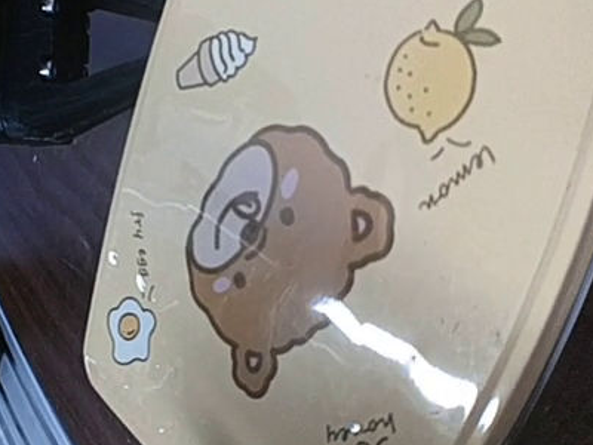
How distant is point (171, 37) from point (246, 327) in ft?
0.267

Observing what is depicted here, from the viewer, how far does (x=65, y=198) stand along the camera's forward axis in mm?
260

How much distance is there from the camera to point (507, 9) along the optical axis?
0.250 feet

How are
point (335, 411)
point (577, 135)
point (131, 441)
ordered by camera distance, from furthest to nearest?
point (131, 441) > point (335, 411) > point (577, 135)

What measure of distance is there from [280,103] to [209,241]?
0.036 m

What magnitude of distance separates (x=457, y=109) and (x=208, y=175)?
61 mm

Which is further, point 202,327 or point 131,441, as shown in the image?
point 131,441

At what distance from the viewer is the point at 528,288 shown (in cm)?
7.3

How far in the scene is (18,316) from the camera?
280 mm

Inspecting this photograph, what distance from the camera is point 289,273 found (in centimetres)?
10.1

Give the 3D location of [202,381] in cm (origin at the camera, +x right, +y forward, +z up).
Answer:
(-2.2, 11.6, -3.9)

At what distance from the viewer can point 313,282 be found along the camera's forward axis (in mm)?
97

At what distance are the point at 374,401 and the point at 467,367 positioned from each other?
0.75 inches

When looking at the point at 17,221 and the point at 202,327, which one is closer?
the point at 202,327

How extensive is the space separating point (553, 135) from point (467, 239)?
0.072ft

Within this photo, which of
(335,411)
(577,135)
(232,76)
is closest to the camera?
(577,135)

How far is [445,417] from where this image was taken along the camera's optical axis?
8.0 cm

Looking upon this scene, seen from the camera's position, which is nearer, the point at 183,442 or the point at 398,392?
the point at 398,392

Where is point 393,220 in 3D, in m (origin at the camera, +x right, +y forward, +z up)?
(0.017, 0.088, 0.000)

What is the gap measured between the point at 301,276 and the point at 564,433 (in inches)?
3.29

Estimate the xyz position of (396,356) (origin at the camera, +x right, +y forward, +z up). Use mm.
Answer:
(18, 86, -24)

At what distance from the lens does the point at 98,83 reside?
14.4 cm

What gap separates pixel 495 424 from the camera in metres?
0.076
